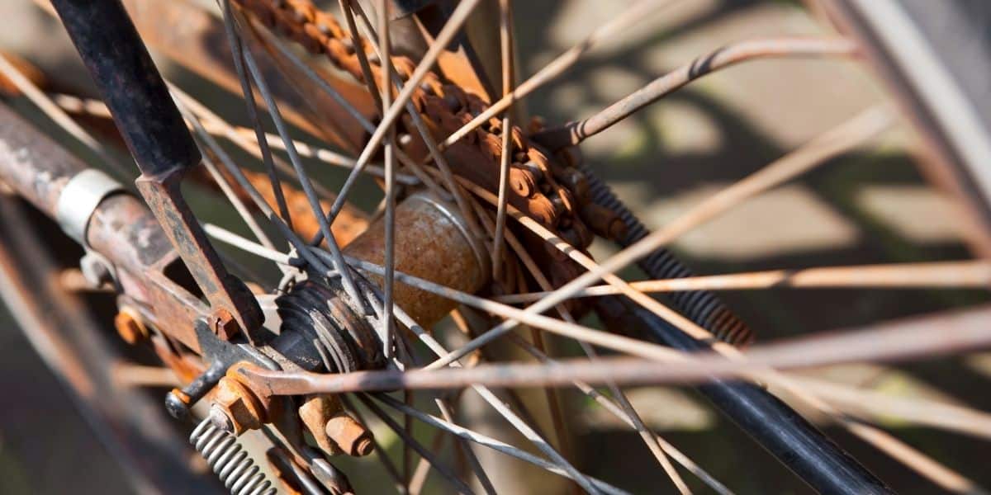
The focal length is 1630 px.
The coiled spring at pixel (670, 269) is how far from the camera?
The camera is 687 mm from the coiled spring at pixel (670, 269).
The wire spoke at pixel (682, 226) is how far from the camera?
The camera is 509 mm from the wire spoke at pixel (682, 226).
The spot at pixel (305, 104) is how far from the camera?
The camera is 702 mm from the spot at pixel (305, 104).
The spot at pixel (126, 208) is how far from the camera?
The camera is 697 mm from the spot at pixel (126, 208).
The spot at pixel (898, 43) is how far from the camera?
The camera is 423 mm from the spot at pixel (898, 43).
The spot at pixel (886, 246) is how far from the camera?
The camera is 915 mm from the spot at pixel (886, 246).
